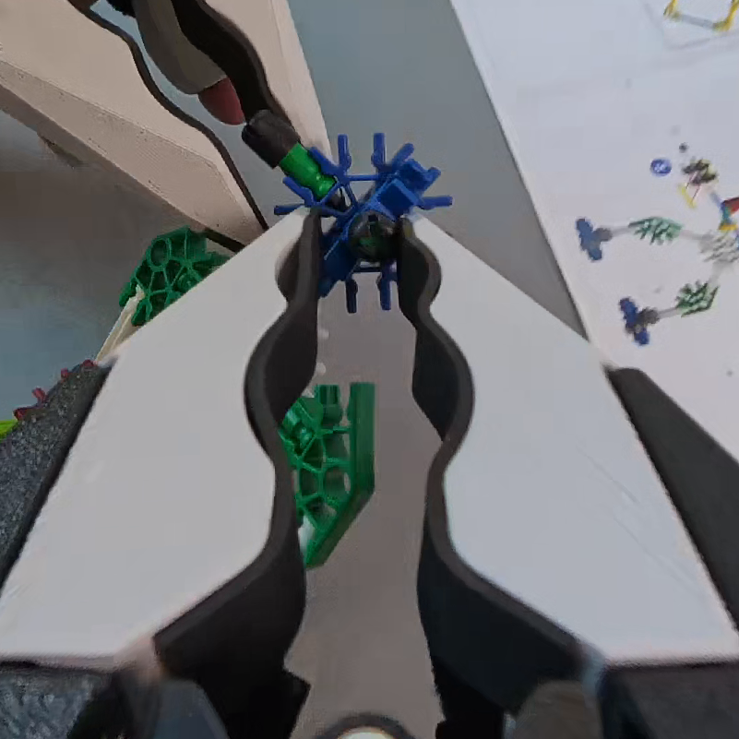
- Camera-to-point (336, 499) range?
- 165 millimetres.
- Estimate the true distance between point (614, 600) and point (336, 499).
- 99 millimetres.
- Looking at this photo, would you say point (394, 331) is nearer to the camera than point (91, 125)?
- Nope.
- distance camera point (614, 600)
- 70 millimetres.
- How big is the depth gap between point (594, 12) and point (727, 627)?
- 202 millimetres.
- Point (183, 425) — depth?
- 88 millimetres.
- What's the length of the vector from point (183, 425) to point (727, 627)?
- 59 millimetres.
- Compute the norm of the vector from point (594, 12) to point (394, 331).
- 150 millimetres.
